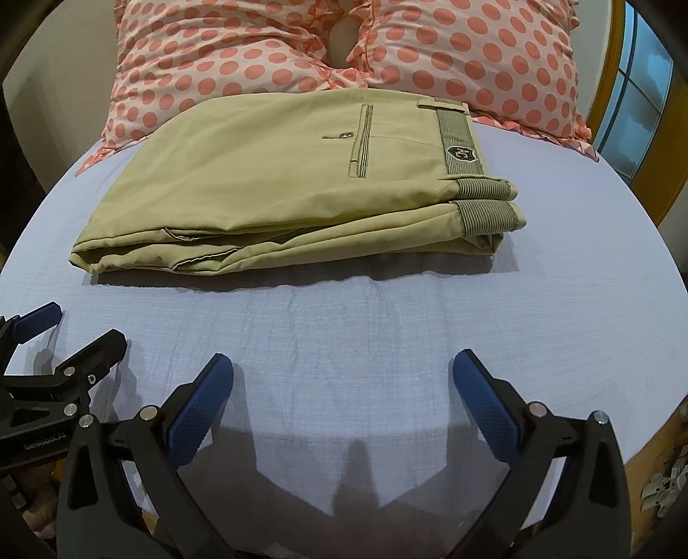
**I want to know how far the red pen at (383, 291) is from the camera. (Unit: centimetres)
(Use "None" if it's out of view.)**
None

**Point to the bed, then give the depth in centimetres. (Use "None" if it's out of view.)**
(387, 318), 12.7 centimetres

